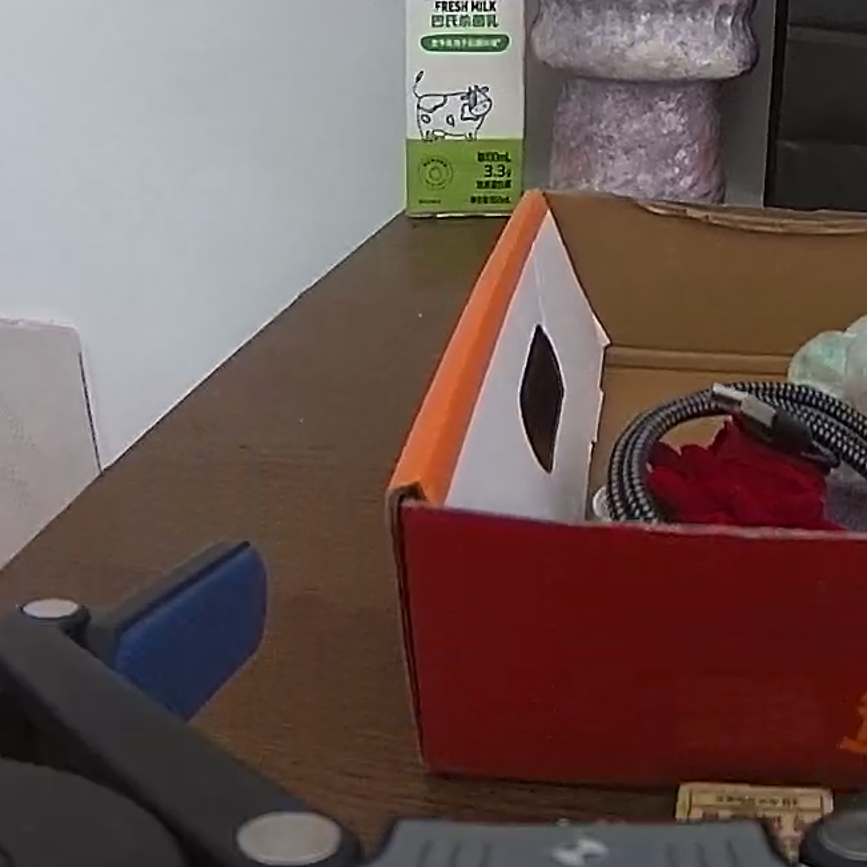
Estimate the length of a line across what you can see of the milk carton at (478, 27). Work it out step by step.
True size: about 6.9 cm
Edge pixels: (406, 27), (523, 28)
Size in the image = sqrt((523 - 406)^2 + (28 - 27)^2) = 117 px
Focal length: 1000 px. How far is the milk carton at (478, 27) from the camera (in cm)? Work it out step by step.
Depth = focal length * true size / size in the image = 1000 * 6.9 / 117 = 59.0 cm
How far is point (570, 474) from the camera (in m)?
0.285
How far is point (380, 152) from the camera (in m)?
0.704
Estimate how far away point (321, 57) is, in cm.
68.9
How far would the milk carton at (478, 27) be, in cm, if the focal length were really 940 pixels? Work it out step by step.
Depth = focal length * true size / size in the image = 940 * 6.9 / 117 = 55.4 cm
